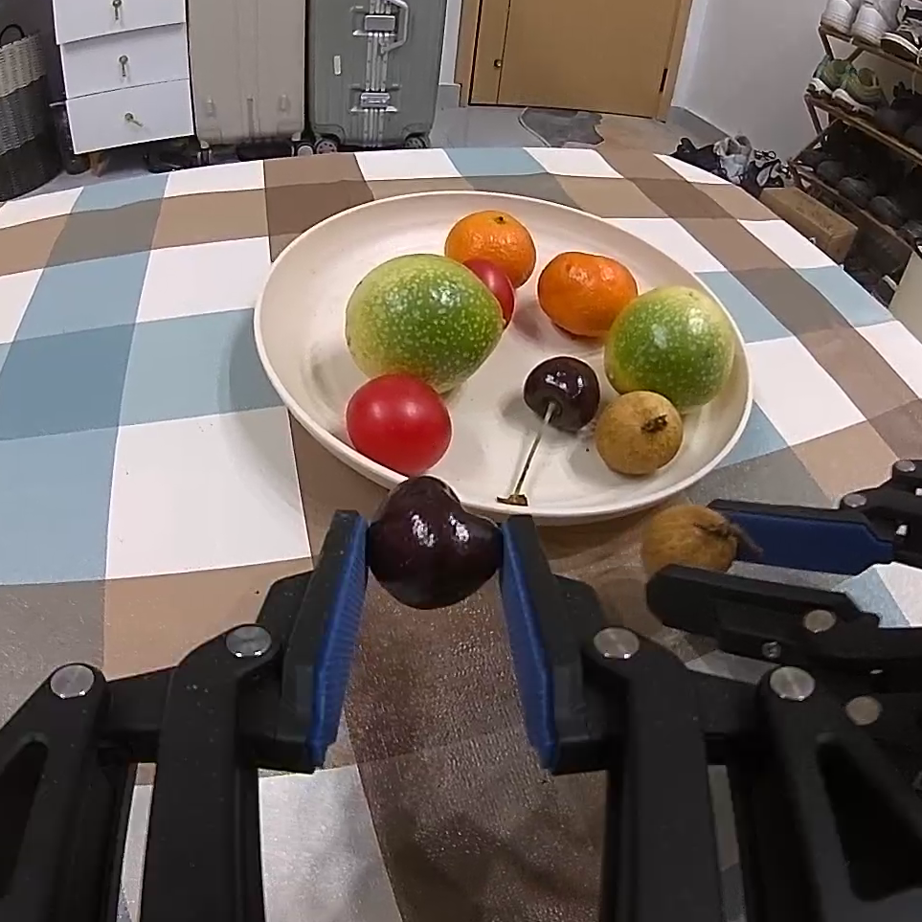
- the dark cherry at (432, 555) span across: 1.0 in
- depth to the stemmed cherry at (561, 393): 7.7 in
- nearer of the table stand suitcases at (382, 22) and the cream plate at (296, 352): The cream plate
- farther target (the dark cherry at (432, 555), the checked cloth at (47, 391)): The checked cloth
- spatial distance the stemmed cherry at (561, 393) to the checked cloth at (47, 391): 7.9 in
